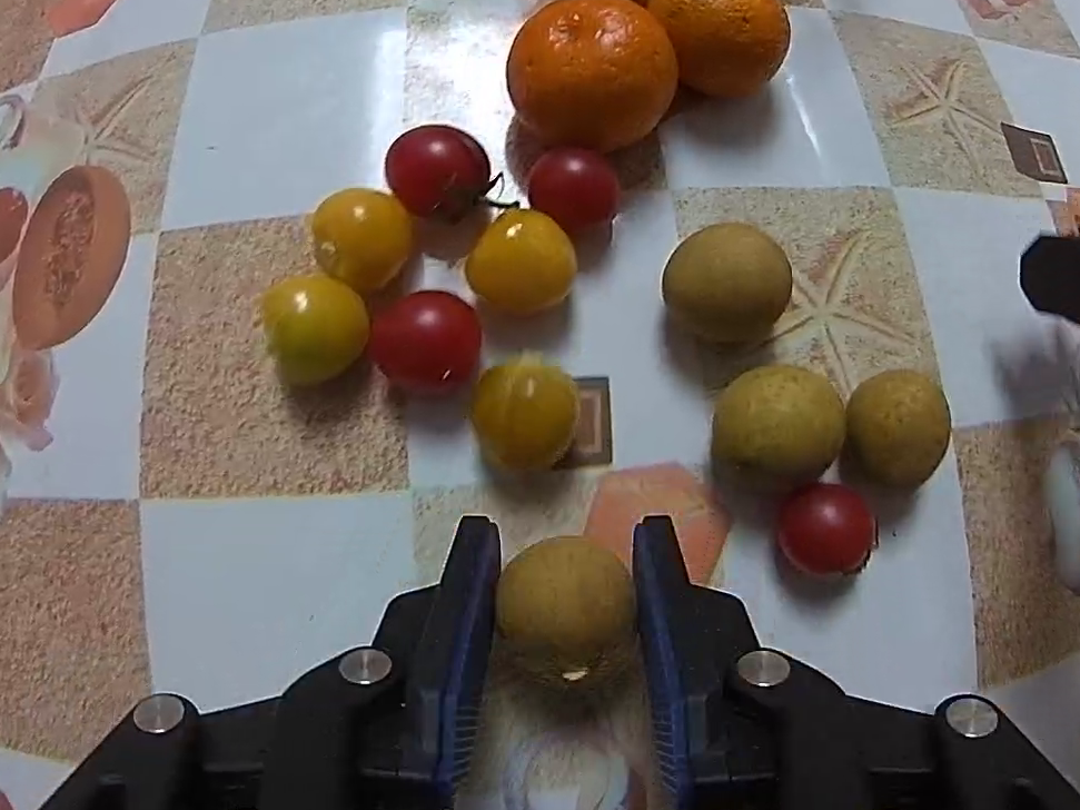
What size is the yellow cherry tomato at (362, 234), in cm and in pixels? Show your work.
Physical span ≈ 2.1 cm
Edges: (326, 271), (397, 201)
Apparent span = √((397 - 326)² + (271 - 201)²) = 100 px
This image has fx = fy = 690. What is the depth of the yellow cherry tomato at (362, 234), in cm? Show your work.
Depth = focal length × physical span / apparent span = 690 × 2.1 / 100 = 14.5 cm
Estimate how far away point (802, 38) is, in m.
0.179
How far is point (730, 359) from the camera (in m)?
0.149
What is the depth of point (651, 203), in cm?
15.9
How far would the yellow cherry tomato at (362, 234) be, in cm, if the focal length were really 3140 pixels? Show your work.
Depth = focal length × physical span / apparent span = 3140 × 2.1 / 100 = 65.9 cm
